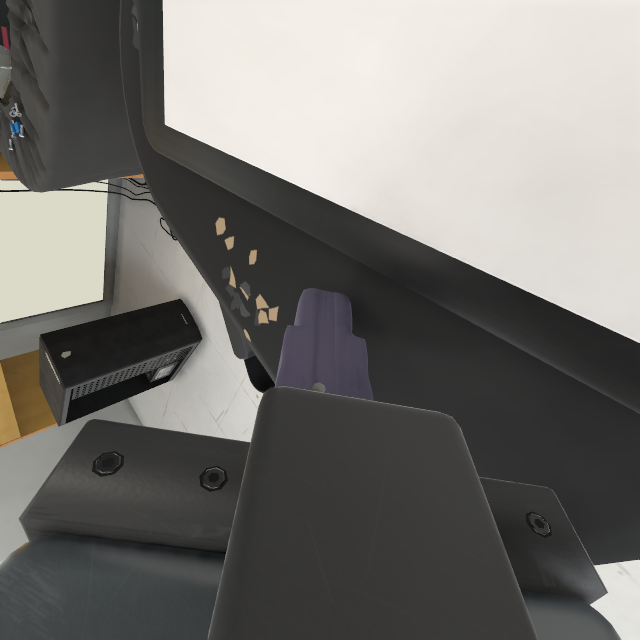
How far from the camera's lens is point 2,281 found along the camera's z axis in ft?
4.476

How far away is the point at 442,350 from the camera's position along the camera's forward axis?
5.71 inches

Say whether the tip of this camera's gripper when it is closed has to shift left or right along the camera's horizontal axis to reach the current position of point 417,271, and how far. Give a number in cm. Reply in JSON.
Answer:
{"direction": "right", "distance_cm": 3.4}

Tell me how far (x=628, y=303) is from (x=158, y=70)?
23.6 cm

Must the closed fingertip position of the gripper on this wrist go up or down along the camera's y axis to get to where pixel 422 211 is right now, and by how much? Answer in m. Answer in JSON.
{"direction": "up", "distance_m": 0.034}

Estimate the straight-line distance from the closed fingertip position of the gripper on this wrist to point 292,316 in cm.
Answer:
4.5

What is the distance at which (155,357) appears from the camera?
115.6 centimetres

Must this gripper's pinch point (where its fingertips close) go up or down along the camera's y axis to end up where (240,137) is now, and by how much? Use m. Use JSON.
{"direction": "up", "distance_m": 0.082}

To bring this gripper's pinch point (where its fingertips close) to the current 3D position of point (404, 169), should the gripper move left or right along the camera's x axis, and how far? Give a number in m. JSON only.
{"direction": "right", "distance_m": 0.027}

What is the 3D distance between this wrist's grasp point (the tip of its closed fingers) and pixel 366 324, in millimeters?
23

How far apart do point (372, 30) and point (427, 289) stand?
0.272 feet

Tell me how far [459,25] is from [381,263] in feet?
0.234

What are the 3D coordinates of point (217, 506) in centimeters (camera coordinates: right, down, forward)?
(-1.7, 3.1, 6.1)

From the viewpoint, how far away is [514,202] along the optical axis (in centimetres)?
10.1

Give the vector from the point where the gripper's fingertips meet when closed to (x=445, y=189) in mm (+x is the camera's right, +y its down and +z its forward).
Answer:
(38, -39, -46)

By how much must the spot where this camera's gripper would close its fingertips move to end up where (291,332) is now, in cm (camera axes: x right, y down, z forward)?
(-0.9, 0.5, -3.8)

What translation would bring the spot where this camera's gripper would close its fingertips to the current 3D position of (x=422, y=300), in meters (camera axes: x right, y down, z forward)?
(0.040, -0.007, -0.013)

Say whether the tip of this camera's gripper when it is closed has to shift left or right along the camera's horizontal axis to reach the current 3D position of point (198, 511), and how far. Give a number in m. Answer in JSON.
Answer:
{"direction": "left", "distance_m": 0.020}

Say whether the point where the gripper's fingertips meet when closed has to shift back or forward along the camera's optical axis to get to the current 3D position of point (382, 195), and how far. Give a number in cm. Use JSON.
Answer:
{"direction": "back", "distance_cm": 3.1}

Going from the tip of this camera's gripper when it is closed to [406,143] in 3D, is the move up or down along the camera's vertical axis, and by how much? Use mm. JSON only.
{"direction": "up", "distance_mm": 55}
